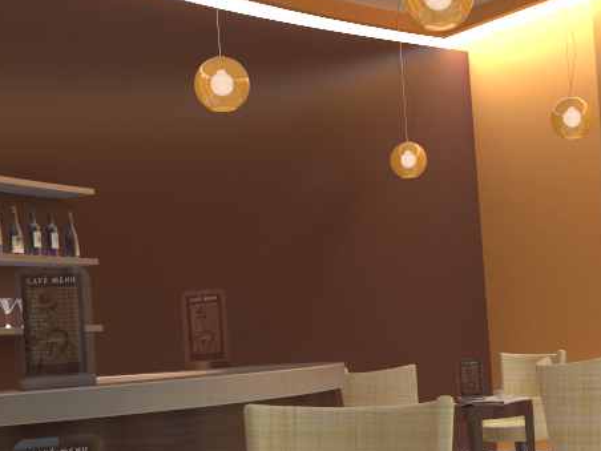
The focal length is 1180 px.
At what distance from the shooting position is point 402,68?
1045 cm

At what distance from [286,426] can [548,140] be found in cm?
697

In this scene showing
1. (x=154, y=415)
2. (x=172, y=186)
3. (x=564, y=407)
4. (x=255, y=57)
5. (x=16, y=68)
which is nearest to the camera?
(x=154, y=415)

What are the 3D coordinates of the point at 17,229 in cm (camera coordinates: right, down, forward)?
(-166, 3, 721)

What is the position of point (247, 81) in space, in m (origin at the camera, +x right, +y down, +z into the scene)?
(-0.28, -0.77, 6.51)

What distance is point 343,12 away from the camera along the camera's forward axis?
9.87 metres

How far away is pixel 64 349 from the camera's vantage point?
4112 mm

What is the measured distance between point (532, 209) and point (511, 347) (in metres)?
1.26

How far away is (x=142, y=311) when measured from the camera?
27.2 feet

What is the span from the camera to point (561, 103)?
8078mm

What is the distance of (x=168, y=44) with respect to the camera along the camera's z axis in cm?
881

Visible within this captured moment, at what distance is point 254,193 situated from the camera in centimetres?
925

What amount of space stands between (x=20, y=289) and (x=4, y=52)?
376 cm

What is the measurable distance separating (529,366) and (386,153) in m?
2.24

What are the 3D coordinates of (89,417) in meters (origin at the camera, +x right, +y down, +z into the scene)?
(-0.68, 0.62, 3.86)

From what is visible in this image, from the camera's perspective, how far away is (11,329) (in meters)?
6.89

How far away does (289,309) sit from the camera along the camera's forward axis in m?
9.34

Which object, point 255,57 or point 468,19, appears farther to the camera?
point 468,19

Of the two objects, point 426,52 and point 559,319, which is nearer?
point 559,319

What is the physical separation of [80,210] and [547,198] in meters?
4.16

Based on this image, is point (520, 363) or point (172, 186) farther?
point (520, 363)

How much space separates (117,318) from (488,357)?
12.9 feet

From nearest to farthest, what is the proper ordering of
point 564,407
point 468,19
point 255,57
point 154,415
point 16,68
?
point 154,415, point 564,407, point 16,68, point 255,57, point 468,19
